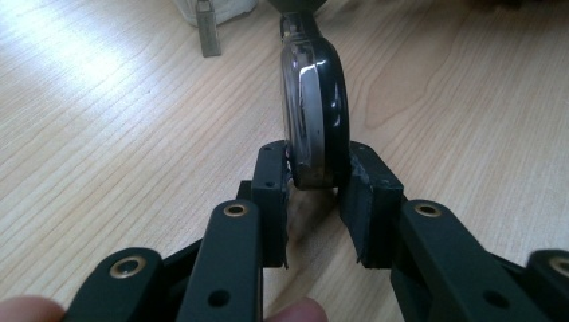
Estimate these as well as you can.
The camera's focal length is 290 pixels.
Pixel [431, 97] and pixel [521, 16] differ in depth, and the closer of them is pixel [431, 97].
Measured point to point, pixel [521, 16] and pixel [431, 97] are 8 centimetres apart.
The scene depth at pixel [282, 228] is 8 centimetres.
